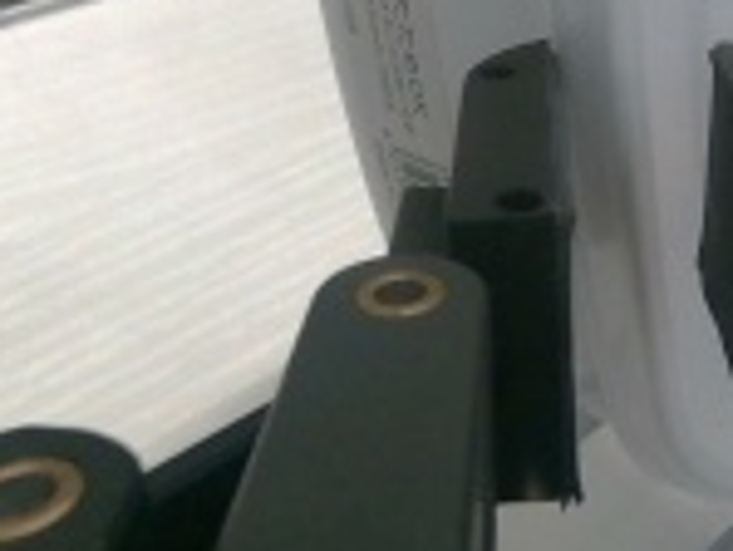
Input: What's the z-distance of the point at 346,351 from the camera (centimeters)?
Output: 7.2 cm
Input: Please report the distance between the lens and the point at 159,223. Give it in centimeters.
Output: 47.8 cm
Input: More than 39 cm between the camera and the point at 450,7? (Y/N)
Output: N
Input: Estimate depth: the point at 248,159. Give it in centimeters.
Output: 50.7 cm
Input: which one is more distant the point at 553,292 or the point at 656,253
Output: The point at 656,253
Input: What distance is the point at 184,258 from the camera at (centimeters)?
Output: 46.5 cm
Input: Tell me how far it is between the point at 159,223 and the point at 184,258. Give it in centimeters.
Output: 2.3 cm
